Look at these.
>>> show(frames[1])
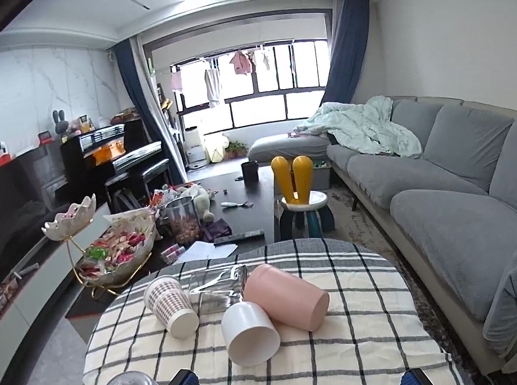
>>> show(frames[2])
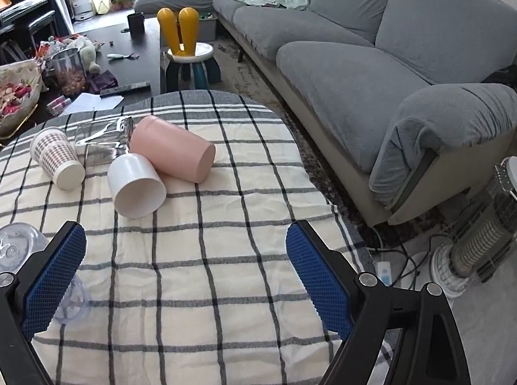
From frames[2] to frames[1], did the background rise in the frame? no
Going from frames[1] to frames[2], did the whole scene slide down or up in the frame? up
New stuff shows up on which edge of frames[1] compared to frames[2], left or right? left
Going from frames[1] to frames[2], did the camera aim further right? yes
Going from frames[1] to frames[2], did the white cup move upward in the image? yes
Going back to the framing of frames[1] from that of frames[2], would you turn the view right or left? left
